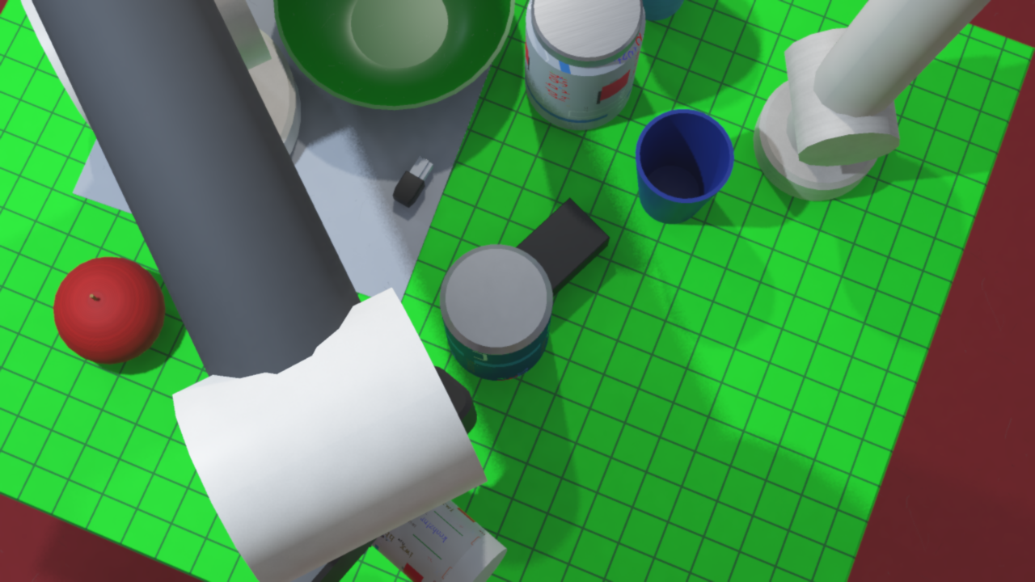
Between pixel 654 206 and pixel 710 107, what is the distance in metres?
0.11

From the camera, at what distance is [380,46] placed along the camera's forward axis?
3.541ft

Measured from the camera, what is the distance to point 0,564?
192.3 cm

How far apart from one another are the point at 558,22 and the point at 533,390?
262 millimetres

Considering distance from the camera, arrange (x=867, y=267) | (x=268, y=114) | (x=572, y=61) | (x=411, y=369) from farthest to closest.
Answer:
(x=867, y=267) > (x=572, y=61) > (x=268, y=114) > (x=411, y=369)

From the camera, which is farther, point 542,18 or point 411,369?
point 542,18

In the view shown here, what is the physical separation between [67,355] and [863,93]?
0.58m

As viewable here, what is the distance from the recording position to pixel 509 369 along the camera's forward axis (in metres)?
0.98

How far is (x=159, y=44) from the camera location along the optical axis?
698 millimetres

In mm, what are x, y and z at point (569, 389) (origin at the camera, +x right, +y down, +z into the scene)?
(37, 71, 1026)

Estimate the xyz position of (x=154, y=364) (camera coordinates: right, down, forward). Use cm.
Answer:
(-26.2, 5.3, 102.9)

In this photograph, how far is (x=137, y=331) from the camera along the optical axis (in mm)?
979

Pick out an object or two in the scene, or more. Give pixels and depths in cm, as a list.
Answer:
- can [496,311]: 92.6 cm
- plug [412,183]: 104.5 cm

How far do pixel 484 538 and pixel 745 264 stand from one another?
0.30 metres

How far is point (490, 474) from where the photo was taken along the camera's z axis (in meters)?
1.01

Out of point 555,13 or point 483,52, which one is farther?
point 483,52

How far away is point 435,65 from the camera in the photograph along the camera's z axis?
1075 mm

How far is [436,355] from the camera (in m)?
1.03
